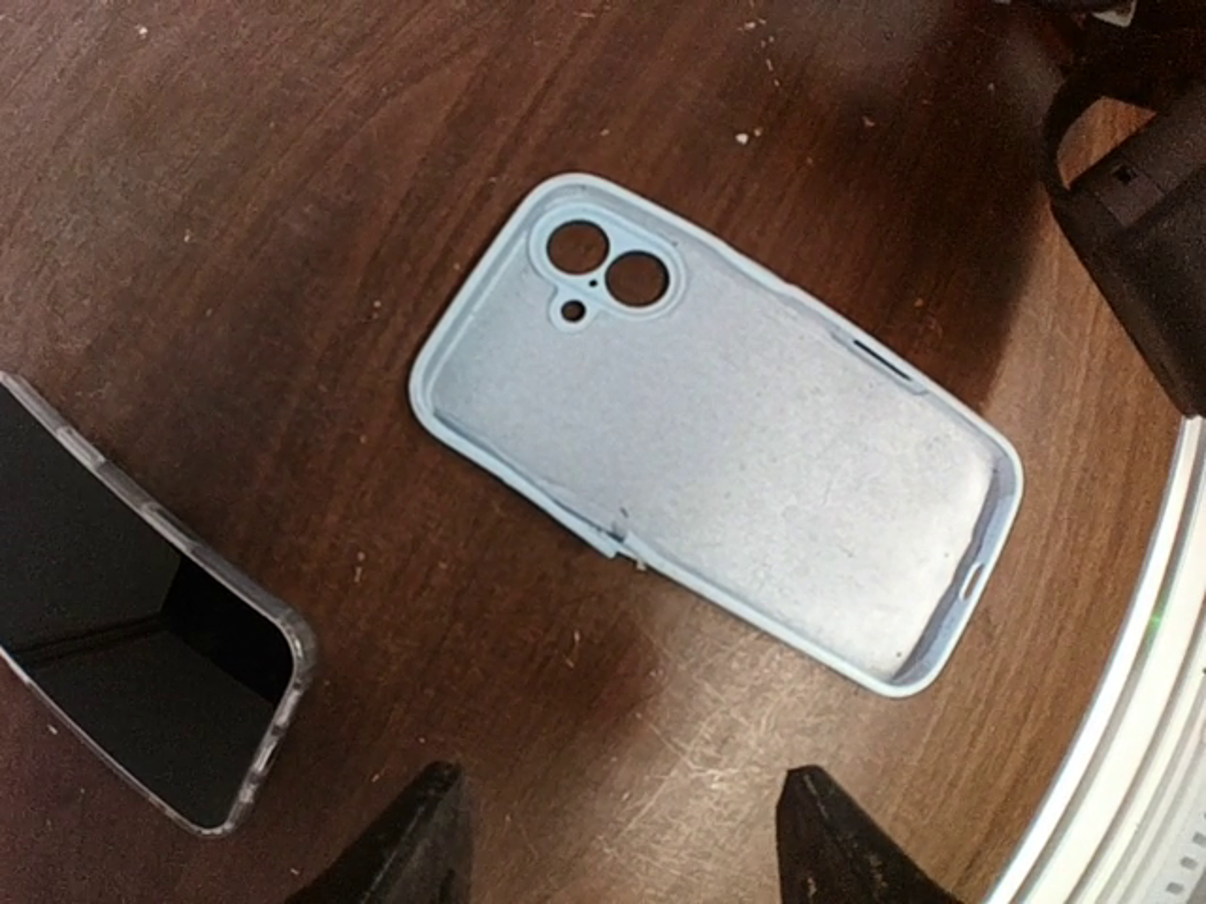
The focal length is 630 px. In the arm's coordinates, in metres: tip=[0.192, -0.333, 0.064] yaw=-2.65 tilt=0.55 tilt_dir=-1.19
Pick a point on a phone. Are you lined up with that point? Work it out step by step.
Phone: at (161, 654)
Going straight down, the gripper lands at: (611, 715)
Error right in the image ≈ -0.120 m
Error up in the image ≈ 0.010 m
Image right, in the arm's axes = (cos(yaw), sin(yaw)) = (cos(-2.65), sin(-2.65)) = (-0.882, -0.472)
Image up, in the arm's axes = (-sin(yaw), cos(yaw)) = (0.472, -0.882)
Move = error right × image right + error up × image up = -0.120 × (-0.882, -0.472) + 0.010 × (0.472, -0.882) = (0.111, 0.048) m
Goal = tip + move = (0.192, -0.333) + (0.111, 0.048) = (0.303, -0.285) m
Length of the move = √(0.111² + 0.048²) = 0.121 m
Lined up (within 0.02 m)? 0.121 ≥ 0.02, so no
